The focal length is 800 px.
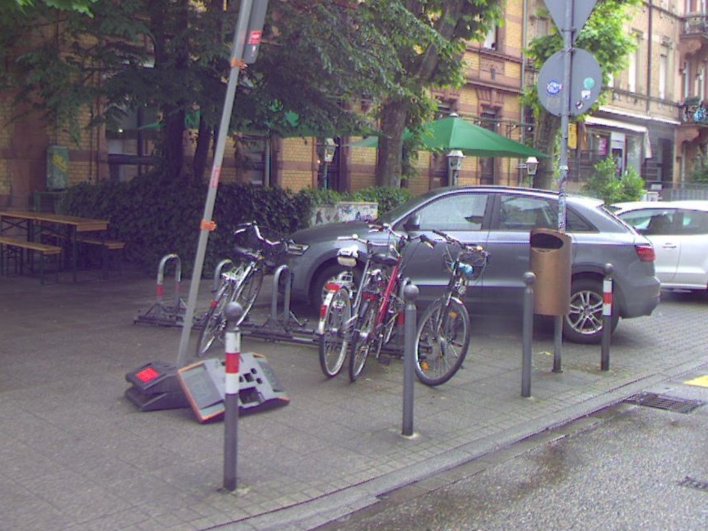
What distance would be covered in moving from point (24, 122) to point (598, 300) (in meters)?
10.1

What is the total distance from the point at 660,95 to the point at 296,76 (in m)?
28.0

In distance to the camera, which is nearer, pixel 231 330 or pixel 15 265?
pixel 231 330

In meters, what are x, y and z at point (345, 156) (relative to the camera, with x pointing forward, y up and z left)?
(19.85, 2.61, 0.23)

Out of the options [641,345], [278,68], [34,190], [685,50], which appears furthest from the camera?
[685,50]

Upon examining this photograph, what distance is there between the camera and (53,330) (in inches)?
288

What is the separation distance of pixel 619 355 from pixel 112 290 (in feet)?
18.6

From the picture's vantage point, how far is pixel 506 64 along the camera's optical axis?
2533 cm

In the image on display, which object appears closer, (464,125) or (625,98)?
(464,125)

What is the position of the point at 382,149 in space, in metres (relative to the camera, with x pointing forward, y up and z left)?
(16.35, 2.27, -0.56)

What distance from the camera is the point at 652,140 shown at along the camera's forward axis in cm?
3523

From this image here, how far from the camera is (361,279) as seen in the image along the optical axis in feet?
20.5

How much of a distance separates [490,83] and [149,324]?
18.8m

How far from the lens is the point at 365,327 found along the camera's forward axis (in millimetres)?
6353

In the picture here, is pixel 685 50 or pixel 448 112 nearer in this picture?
pixel 448 112

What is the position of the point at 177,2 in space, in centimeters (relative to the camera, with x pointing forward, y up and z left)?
(885, 289, 202)

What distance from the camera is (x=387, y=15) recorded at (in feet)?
38.5

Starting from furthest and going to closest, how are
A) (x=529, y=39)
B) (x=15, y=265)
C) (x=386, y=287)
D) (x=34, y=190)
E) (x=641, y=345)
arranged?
(x=529, y=39), (x=34, y=190), (x=15, y=265), (x=641, y=345), (x=386, y=287)

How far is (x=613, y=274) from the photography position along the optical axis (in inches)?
343

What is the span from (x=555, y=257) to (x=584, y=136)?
27344mm

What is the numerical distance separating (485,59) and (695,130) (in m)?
17.4

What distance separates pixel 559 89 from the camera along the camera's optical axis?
7.21 m

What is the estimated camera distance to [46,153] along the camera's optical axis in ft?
44.0
